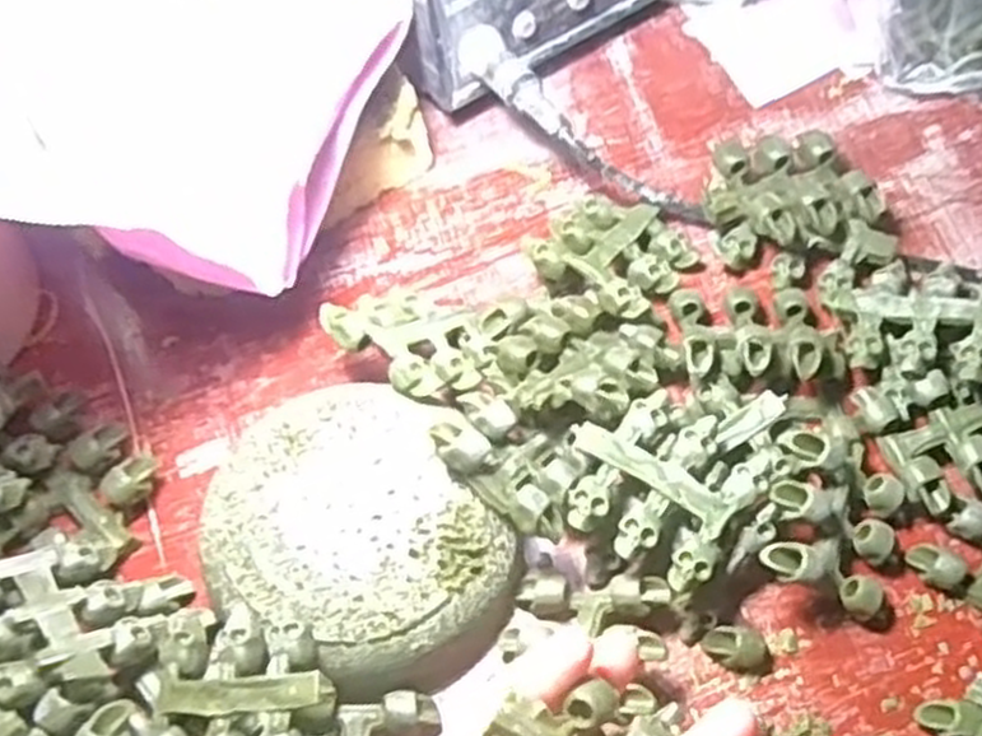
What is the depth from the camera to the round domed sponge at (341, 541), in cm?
34.0
